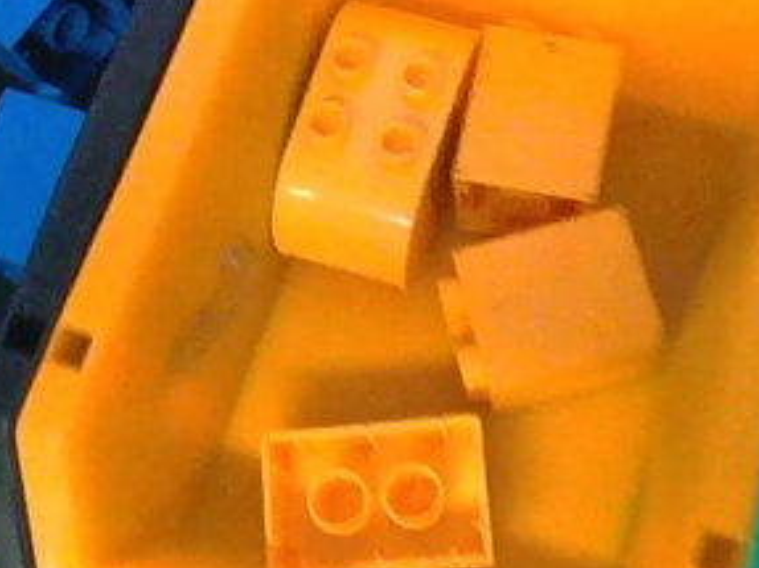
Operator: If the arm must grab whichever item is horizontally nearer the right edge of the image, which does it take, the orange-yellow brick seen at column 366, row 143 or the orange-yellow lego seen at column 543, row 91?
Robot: the orange-yellow lego
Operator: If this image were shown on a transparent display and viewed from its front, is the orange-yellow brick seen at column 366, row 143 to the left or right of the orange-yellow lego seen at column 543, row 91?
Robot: left
